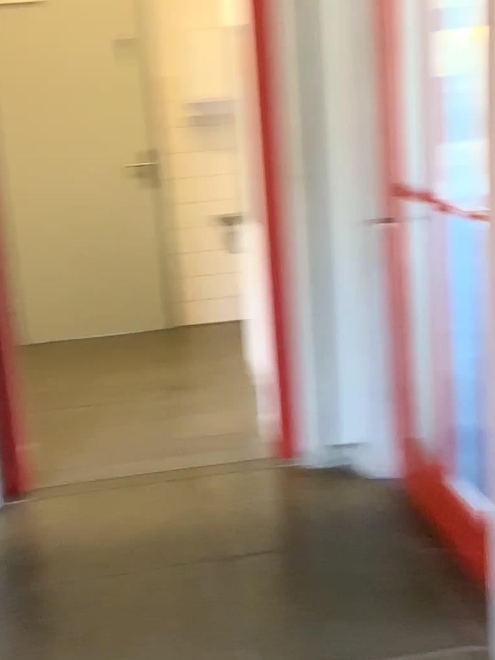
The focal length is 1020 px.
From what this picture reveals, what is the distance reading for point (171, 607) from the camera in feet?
9.91

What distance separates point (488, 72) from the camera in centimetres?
229

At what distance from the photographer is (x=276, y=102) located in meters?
3.71

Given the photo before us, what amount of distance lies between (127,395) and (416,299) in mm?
1989

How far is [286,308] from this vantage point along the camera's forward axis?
3.90 meters

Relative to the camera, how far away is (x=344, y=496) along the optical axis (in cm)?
372

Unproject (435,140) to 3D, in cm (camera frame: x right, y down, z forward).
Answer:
(58, -59, 317)

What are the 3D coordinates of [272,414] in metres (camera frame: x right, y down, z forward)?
(0.10, 0.34, 4.12)

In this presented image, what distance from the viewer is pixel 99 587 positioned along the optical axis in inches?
125

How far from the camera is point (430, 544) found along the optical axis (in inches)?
129

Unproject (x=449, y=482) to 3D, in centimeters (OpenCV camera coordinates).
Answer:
(63, 47, 323)

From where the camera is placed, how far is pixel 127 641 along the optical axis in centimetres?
286

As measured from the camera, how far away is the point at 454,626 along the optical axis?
9.19 feet
